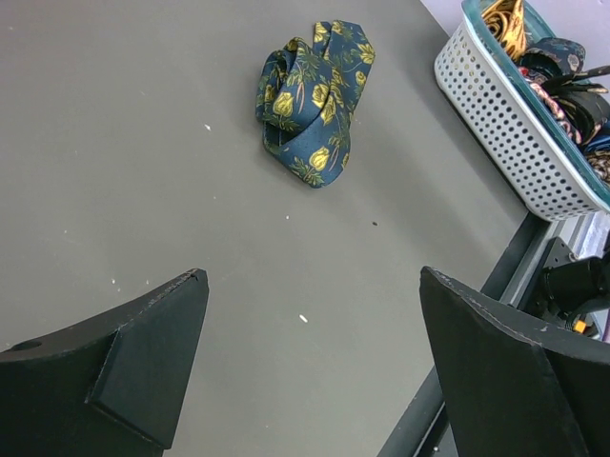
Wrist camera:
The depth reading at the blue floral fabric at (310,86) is 32.7 centimetres.
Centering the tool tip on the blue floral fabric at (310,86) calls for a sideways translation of 0.3 centimetres to the left.
